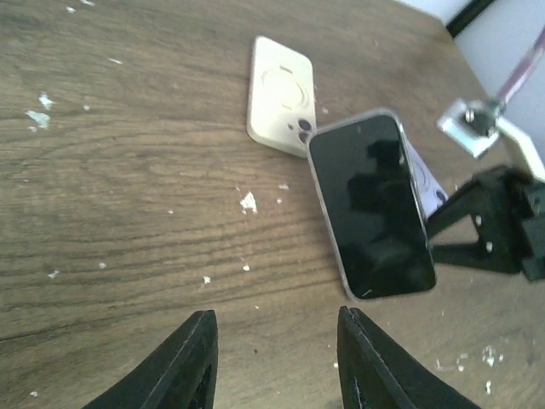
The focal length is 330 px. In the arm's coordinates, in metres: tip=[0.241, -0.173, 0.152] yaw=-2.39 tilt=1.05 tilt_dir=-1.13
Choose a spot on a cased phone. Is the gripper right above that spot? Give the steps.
Cased phone: pixel (281, 123)
Going straight down, the gripper lands at: (170, 369)
Gap right in the picture ≈ 0.070 m
Gap up in the picture ≈ 0.222 m
Picture right, in the arm's axes = (cos(yaw), sin(yaw)) = (cos(-2.39), sin(-2.39)) = (-0.731, -0.683)
Picture up, in the arm's axes = (-sin(yaw), cos(yaw)) = (0.683, -0.731)
Move = gap right × picture right + gap up × picture up = 0.070 × (-0.731, -0.683) + 0.222 × (0.683, -0.731) = (0.100, -0.210) m
Goal = tip + move = (0.241, -0.173) + (0.100, -0.210) = (0.341, -0.383) m
Distance to move = √(0.100² + (-0.210)²) = 0.233 m
Lined up (within 0.02 m)? 0.233 ≥ 0.02, so no
